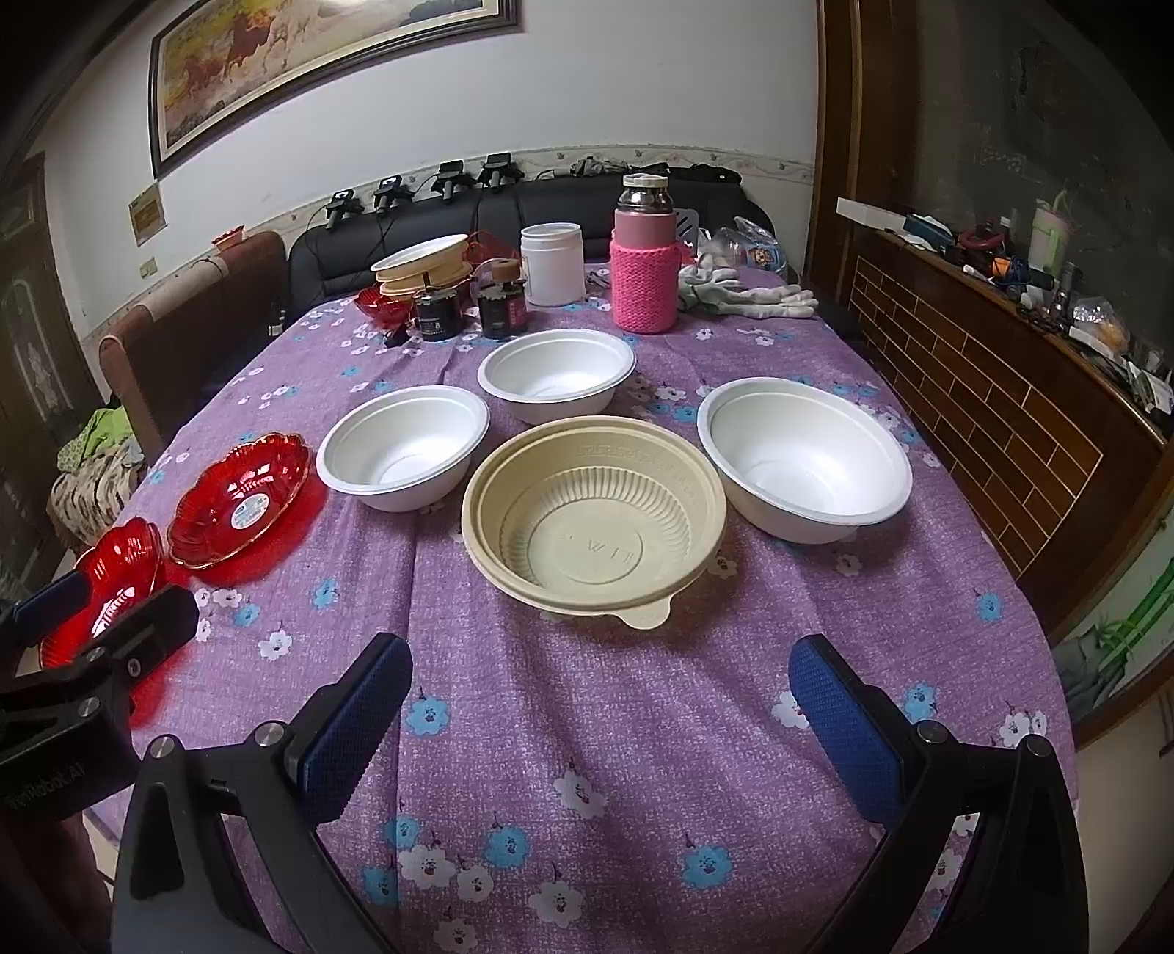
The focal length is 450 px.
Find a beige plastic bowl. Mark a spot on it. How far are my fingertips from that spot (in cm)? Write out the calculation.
Where the fingertips would meet: pixel (602, 629), depth: about 12.9 cm
Beige plastic bowl: pixel (585, 514), depth: about 30.0 cm
Ahead = object depth - fingertip depth = 30.0 - 12.9 = 17.1 cm
Right of the fingertips: about -1.0 cm
Down from the fingertips: about -3.0 cm
Distance = sqrt(ahead^2 + right^2 + down^2) = sqrt(17.1^2 + (-1.0)^2 + (-3.0)^2) = 17.4 cm
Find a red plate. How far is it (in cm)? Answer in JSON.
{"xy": [238, 498], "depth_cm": 32.3}
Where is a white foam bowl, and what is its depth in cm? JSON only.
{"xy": [808, 468], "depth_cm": 32.3}
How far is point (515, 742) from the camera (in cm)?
19.3
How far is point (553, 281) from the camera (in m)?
0.548
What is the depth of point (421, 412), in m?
0.346
